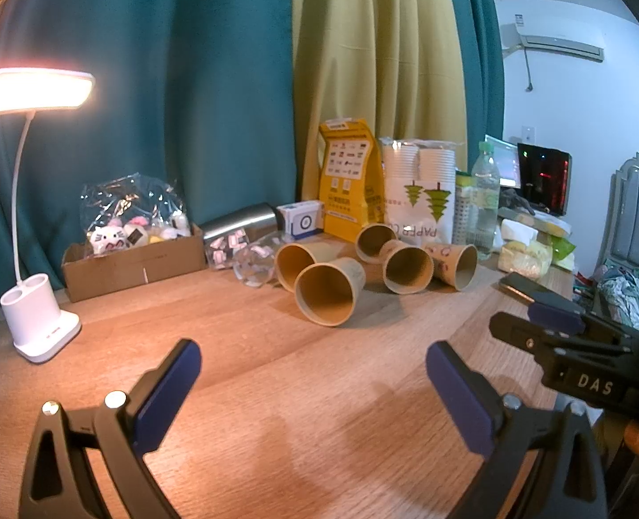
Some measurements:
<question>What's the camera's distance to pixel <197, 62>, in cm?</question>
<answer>About 36.9 cm.</answer>
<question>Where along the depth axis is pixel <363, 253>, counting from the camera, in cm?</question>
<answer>About 50.2 cm from the camera.</answer>
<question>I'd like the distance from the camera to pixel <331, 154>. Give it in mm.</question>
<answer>It's 593 mm away.</answer>
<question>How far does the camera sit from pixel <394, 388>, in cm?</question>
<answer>About 21.6 cm from the camera.</answer>
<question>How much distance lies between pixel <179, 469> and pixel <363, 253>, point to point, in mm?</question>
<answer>Somewhere around 444 mm.</answer>
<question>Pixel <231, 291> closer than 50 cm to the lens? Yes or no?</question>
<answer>Yes</answer>
